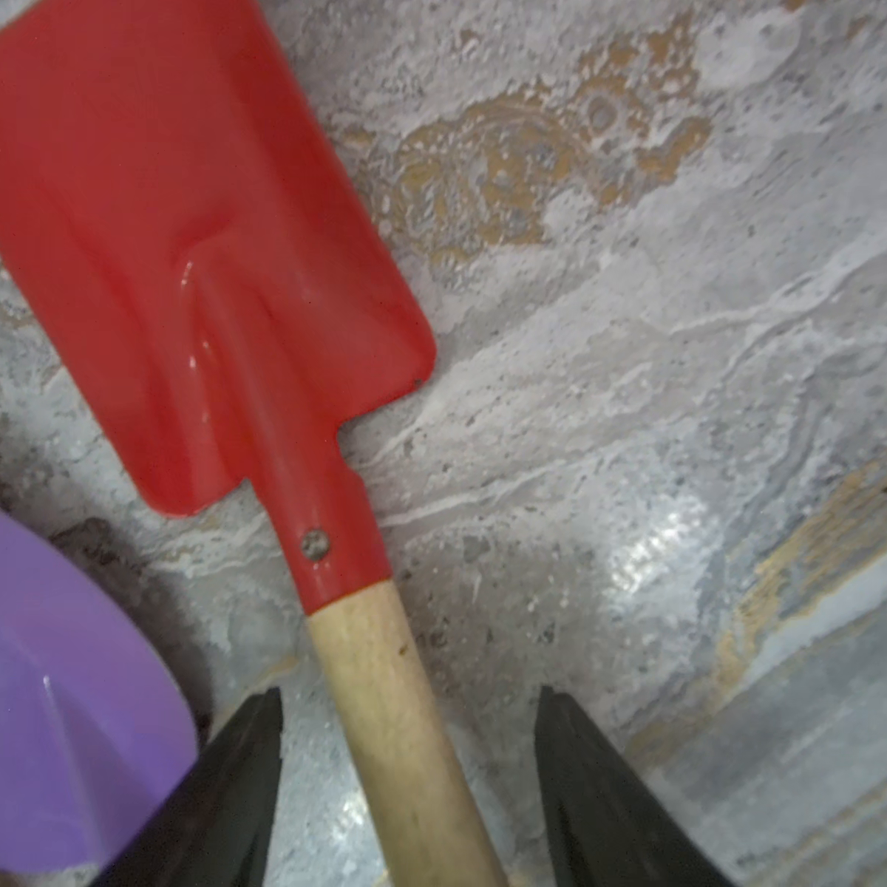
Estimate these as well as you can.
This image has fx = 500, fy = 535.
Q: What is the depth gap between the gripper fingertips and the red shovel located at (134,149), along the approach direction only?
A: 42 mm
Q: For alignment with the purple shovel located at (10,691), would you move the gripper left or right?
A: left
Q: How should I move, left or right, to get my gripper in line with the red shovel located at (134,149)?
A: left
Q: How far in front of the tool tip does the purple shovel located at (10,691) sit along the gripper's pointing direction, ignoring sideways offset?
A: 13 mm
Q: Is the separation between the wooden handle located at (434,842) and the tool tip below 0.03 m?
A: yes
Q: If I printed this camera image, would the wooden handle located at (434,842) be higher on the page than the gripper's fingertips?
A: no
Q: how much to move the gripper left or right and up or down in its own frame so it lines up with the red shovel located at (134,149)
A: left 53 mm, up 91 mm
